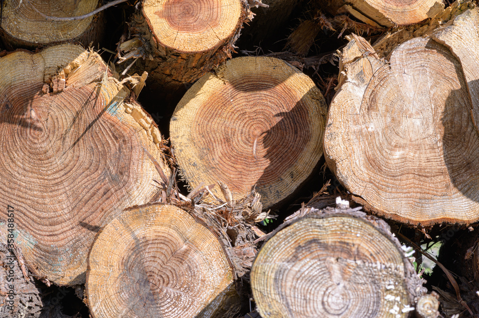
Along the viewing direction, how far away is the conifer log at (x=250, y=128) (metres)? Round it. 0.89 metres
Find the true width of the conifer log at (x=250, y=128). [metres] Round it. 0.30 metres
